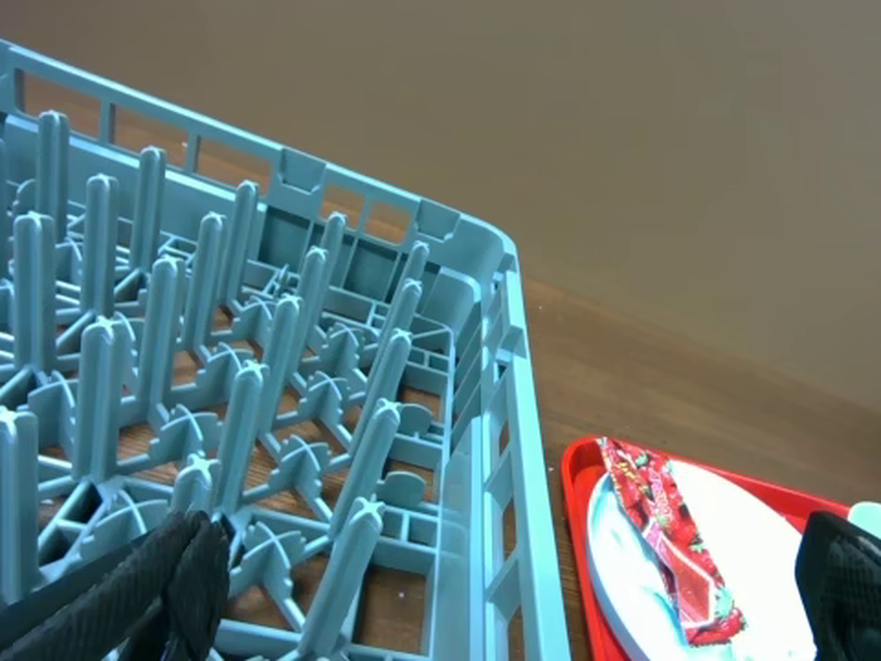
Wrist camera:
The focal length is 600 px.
### If the camera pans left, does the plate @ (751,538) leave the frame earlier or later than whatever is at the centre right now?
Earlier.

### If you stood in front of the camera facing into its lens, which hand would be on the side of the plate @ (751,538): left or right?
Left.

